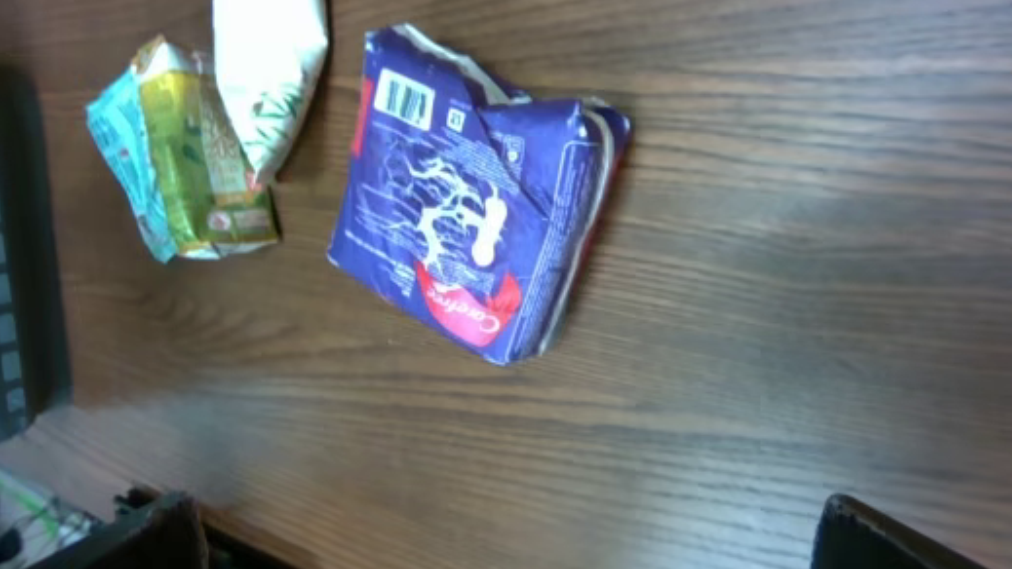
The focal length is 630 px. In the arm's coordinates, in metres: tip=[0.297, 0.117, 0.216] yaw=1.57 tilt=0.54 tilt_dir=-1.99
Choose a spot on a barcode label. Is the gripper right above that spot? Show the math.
Barcode label: at (404, 96)
Going straight down, the gripper lands at: (743, 280)
Offset right in the image ~ -0.145 m
Offset up in the image ~ 0.081 m
Image right, in the arm's axes = (cos(yaw), sin(yaw)) = (cos(1.57), sin(1.57)) = (0.001, 1.000)
Image up, in the arm's axes = (-sin(yaw), cos(yaw)) = (-1.000, 0.001)
Move = offset right * image right + offset up * image up = -0.145 * (0.001, 1.000) + 0.081 * (-1.000, 0.001) = (-0.081, -0.145) m
New position = tip + move = (0.297, 0.117) + (-0.081, -0.145) = (0.216, -0.028) m
Length of the move = sqrt((-0.081)**2 + (-0.145)**2) = 0.166 m
Lined up (within 0.02 m)? 0.166 >= 0.02, so no
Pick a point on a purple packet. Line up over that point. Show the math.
Purple packet: at (482, 162)
Going straight down, the gripper lands at: (743, 280)
Offset right in the image ~ -0.101 m
Offset up in the image ~ 0.052 m
Image right, in the arm's axes = (cos(yaw), sin(yaw)) = (cos(1.57), sin(1.57)) = (0.001, 1.000)
Image up, in the arm's axes = (-sin(yaw), cos(yaw)) = (-1.000, 0.001)
Move = offset right * image right + offset up * image up = -0.101 * (0.001, 1.000) + 0.052 * (-1.000, 0.001) = (-0.052, -0.101) m
New position = tip + move = (0.297, 0.117) + (-0.052, -0.101) = (0.245, 0.016) m
Length of the move = sqrt((-0.052)**2 + (-0.101)**2) = 0.114 m
Lined up already (within 0.02 m)? 0.114 >= 0.02, so no
